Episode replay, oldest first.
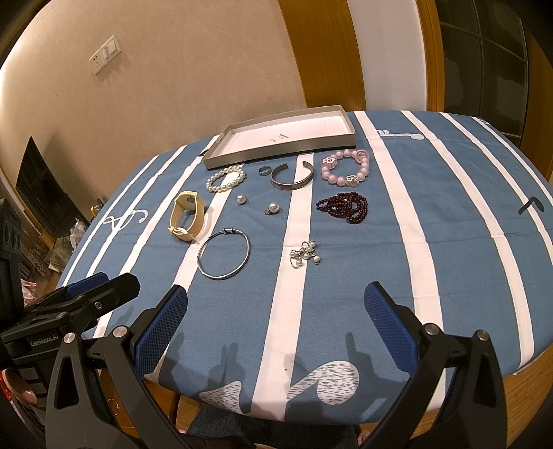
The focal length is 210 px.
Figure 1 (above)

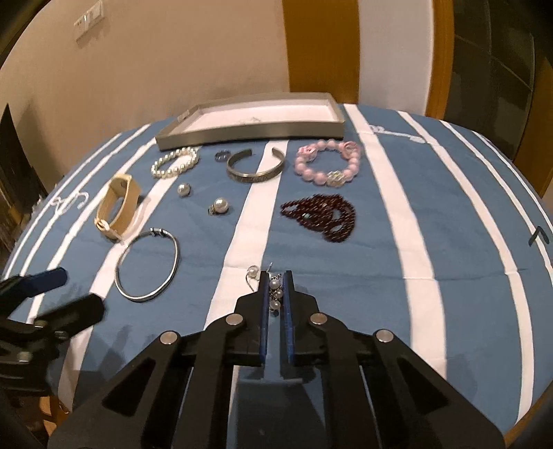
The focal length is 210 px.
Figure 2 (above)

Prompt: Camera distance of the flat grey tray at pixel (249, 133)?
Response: 280 millimetres

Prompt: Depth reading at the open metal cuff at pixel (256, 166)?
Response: 242 millimetres

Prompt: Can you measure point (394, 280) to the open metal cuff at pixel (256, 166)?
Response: 188 millimetres

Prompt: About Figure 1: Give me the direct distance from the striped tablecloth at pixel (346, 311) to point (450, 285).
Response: 110 millimetres

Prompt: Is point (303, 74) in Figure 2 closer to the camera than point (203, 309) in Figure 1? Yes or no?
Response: no

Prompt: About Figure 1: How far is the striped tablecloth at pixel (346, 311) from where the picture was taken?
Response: 168 millimetres

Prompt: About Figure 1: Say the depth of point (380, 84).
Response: 426 millimetres

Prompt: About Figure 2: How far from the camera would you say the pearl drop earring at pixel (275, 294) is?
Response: 128 millimetres

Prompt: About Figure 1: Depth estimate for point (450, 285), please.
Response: 147 millimetres

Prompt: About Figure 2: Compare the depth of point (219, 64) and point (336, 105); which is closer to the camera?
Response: point (336, 105)

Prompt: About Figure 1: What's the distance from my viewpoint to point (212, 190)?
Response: 351 millimetres

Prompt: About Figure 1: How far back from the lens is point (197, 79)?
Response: 486 millimetres

